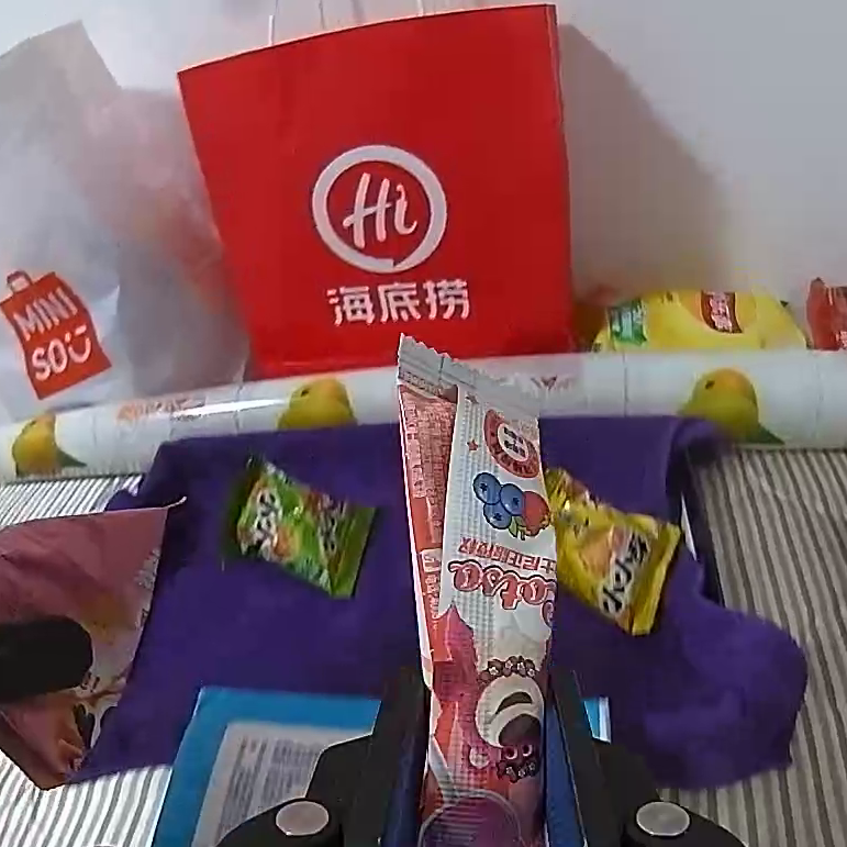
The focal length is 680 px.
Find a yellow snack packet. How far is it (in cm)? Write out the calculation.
Pixel: (612, 559)
Edges: (576, 596), (618, 510)
Size in pixels = sqrt((618 - 576)^2 + (596 - 510)^2) = 96 px
True size: about 4.5 cm
Distance from the camera = focal length * true size / size in pixels = 680 * 4.5 / 96 = 31.9 cm
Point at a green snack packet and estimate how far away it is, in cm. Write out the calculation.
Pixel: (282, 520)
Edges: (231, 502), (363, 551)
Size in pixels = sqrt((363 - 231)^2 + (551 - 502)^2) = 141 px
True size: about 7.8 cm
Distance from the camera = focal length * true size / size in pixels = 680 * 7.8 / 141 = 37.6 cm
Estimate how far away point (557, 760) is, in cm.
9.5
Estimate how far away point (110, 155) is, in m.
0.360
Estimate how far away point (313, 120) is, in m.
0.340
